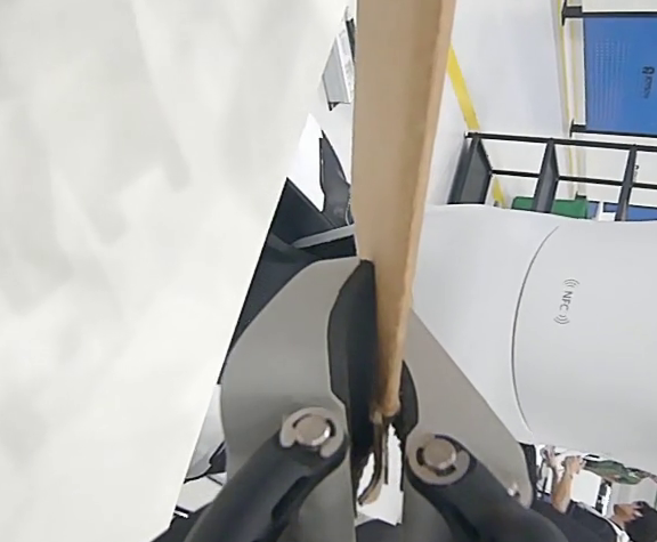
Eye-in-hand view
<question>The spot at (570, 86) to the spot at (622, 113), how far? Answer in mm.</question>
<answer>roughly 439 mm</answer>
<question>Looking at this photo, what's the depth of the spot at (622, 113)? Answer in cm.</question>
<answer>roughly 391.9 cm</answer>
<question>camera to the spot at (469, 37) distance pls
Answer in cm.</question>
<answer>roughly 229.7 cm</answer>
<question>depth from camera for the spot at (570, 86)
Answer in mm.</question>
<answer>roughly 3942 mm</answer>
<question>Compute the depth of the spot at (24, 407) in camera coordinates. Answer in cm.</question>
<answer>roughly 25.2 cm</answer>
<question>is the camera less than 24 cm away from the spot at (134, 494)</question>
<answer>no</answer>
